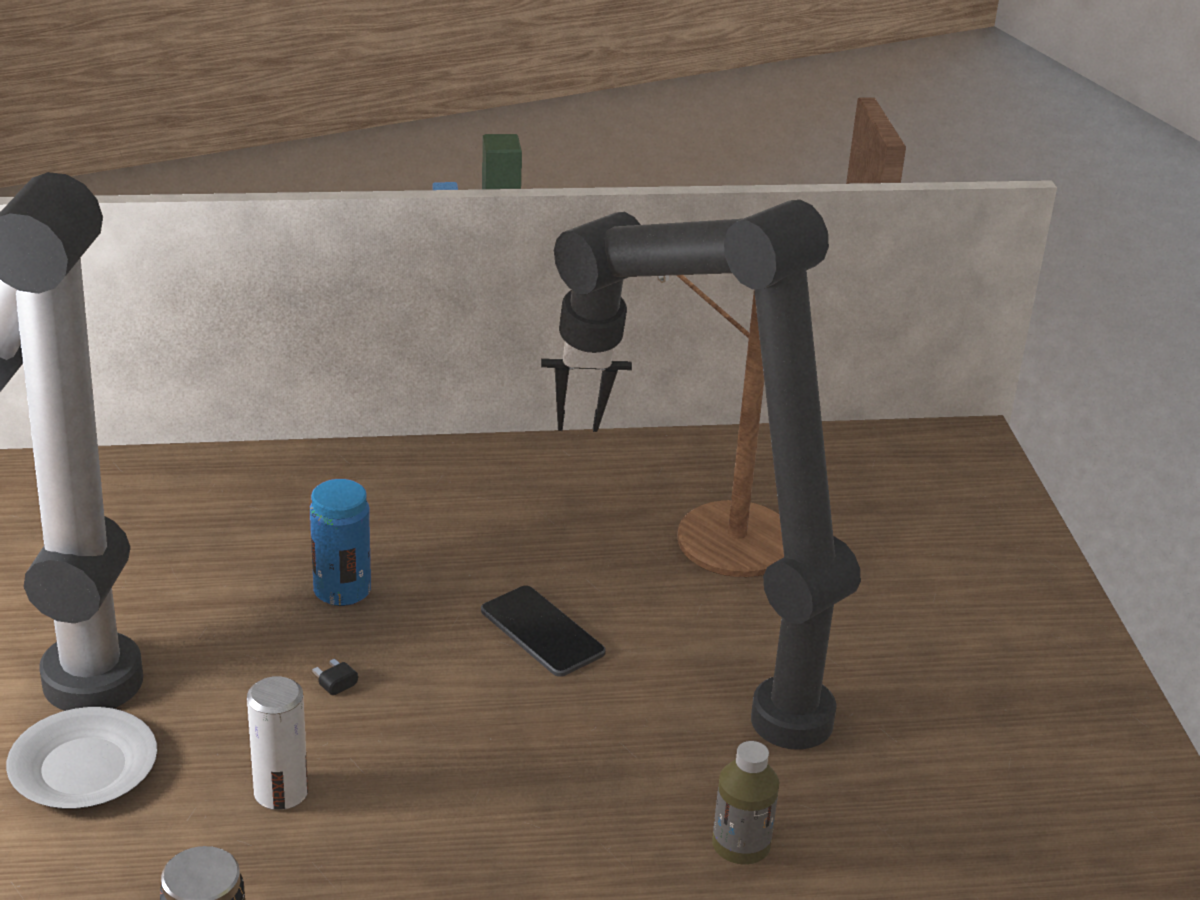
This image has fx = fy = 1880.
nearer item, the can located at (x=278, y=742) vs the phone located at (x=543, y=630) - The can
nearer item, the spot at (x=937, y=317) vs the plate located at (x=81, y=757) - The plate located at (x=81, y=757)
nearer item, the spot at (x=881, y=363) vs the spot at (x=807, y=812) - The spot at (x=807, y=812)
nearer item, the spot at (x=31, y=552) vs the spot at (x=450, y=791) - The spot at (x=450, y=791)
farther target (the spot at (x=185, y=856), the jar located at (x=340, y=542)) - The jar located at (x=340, y=542)
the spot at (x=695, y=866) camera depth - 181 cm
